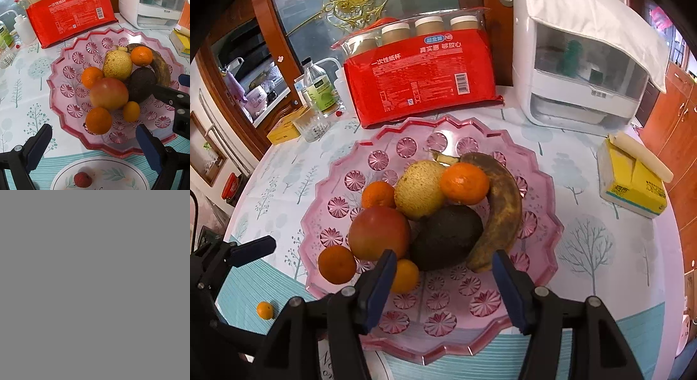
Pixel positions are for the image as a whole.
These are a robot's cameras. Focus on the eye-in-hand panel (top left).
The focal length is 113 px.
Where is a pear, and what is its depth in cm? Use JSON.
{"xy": [118, 66], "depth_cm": 19.7}
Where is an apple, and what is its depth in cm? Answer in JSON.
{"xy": [109, 93], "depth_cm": 17.4}
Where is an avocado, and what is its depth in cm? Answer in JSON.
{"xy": [141, 84], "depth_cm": 19.2}
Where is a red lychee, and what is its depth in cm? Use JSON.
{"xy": [82, 179], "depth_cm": 15.1}
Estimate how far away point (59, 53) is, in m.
0.317
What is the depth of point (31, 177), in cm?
17.1
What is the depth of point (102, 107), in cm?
17.6
